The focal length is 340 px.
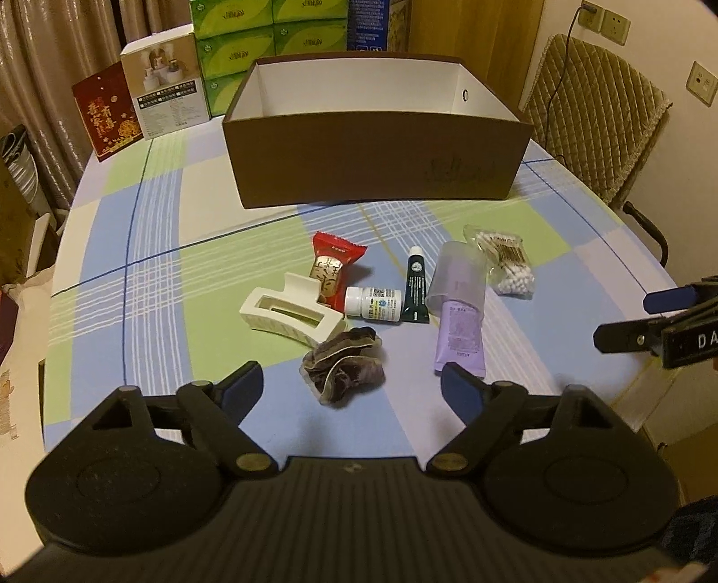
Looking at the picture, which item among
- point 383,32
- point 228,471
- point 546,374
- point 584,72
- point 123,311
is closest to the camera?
point 228,471

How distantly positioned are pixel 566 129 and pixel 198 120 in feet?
3.10

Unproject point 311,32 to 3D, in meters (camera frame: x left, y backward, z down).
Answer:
(0.072, -0.449, -0.435)

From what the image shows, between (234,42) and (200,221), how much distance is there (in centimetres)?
32.6

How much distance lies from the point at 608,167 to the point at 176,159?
0.99 m

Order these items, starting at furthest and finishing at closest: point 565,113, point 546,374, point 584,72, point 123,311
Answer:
point 565,113, point 584,72, point 123,311, point 546,374

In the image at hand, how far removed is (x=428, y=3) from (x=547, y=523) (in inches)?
35.53

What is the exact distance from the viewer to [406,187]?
0.37 meters

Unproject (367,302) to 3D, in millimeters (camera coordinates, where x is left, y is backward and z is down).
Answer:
(-12, -274, 13)

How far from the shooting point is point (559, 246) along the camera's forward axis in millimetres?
352

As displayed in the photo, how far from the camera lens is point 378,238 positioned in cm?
35.4

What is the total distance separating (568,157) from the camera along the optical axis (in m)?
0.78

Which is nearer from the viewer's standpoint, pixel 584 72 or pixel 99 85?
pixel 99 85

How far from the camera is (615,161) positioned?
2.092 feet

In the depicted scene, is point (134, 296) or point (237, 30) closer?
point (134, 296)

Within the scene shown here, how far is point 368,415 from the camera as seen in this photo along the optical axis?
0.787 feet

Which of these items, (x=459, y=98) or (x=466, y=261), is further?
(x=459, y=98)

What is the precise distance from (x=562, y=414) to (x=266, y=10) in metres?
0.60

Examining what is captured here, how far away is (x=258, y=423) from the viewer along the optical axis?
0.764ft

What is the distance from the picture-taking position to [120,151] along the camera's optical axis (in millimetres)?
465

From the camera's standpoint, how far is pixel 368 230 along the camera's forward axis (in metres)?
0.36

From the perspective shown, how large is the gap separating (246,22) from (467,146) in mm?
407

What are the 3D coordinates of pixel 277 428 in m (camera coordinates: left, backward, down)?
(0.057, -0.231, 0.106)
